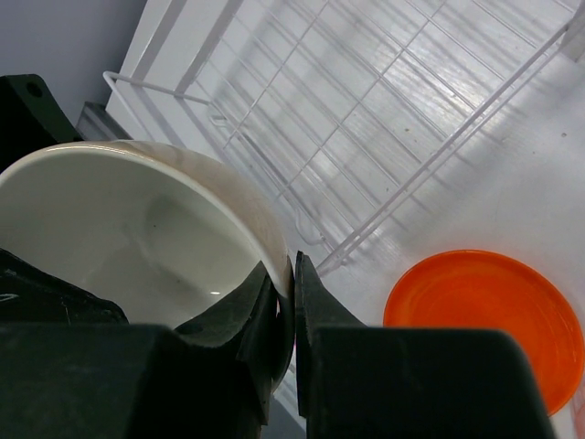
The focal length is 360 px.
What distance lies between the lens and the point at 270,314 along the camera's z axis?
0.347 feet

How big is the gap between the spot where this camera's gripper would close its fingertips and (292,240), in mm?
248

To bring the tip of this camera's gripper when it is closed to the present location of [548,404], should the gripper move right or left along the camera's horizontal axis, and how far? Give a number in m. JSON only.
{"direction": "right", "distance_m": 0.026}

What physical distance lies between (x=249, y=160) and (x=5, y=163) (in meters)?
0.261

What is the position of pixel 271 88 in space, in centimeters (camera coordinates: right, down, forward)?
(-3.2, -14.3, 39.6)

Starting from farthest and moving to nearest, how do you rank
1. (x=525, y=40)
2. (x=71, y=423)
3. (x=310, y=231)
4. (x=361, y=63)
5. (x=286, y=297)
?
1. (x=310, y=231)
2. (x=361, y=63)
3. (x=525, y=40)
4. (x=286, y=297)
5. (x=71, y=423)

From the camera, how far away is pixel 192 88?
17.74 inches

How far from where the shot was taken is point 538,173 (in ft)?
0.930

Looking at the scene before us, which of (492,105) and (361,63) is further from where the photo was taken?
(361,63)

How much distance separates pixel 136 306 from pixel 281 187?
247 millimetres

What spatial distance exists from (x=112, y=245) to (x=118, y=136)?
0.419 m

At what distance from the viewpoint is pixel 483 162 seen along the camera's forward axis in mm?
301

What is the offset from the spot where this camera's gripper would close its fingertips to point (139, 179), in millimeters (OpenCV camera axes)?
(-62, -34, 1)

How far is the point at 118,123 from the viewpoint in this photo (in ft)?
1.728

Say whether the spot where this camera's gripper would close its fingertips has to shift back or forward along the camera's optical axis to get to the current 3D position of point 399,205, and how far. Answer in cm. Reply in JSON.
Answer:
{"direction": "forward", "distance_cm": 18.7}

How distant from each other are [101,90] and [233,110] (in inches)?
10.78

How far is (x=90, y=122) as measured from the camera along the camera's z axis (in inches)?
21.63

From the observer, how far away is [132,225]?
0.169m

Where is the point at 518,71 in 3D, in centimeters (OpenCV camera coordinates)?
(17.3, -11.5, 28.0)

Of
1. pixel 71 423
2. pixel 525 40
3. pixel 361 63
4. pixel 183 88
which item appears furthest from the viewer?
pixel 183 88

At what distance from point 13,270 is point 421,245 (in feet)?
0.976

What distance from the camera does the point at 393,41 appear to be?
1.082 feet

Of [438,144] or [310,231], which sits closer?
[438,144]

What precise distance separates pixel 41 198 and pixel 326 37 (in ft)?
1.029

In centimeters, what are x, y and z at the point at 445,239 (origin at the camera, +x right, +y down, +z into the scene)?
(13.1, 1.9, 32.0)

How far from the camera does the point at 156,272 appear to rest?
0.588 feet

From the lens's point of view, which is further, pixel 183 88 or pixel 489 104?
pixel 183 88
